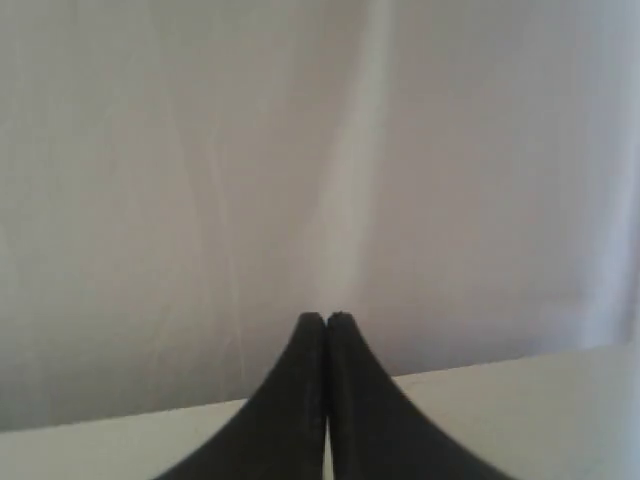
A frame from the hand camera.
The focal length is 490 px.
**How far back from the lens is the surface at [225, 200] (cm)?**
61.9

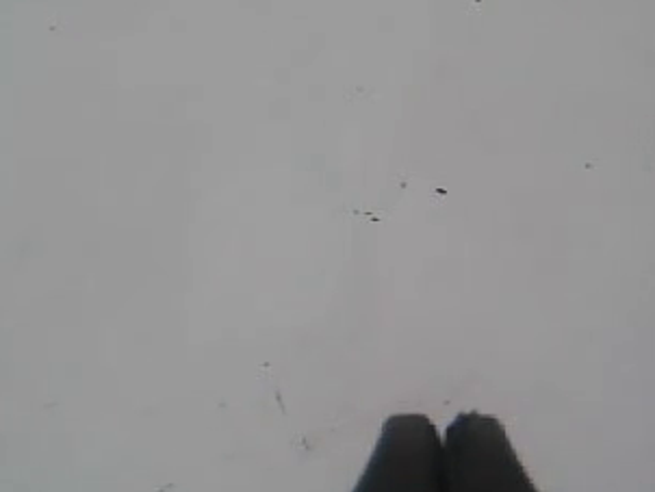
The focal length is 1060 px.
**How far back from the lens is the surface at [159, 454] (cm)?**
26.1

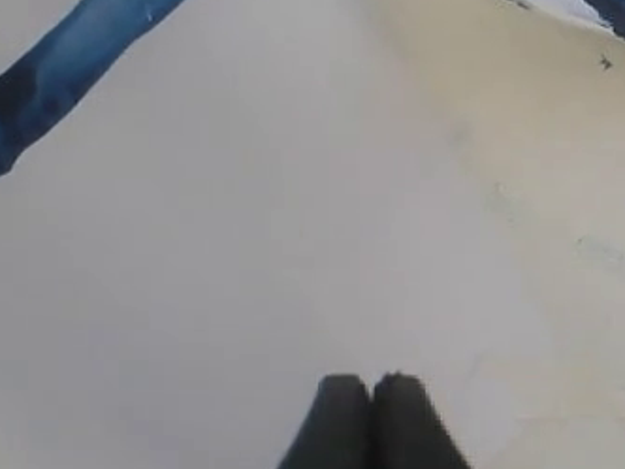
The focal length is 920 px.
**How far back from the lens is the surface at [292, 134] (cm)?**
26.4

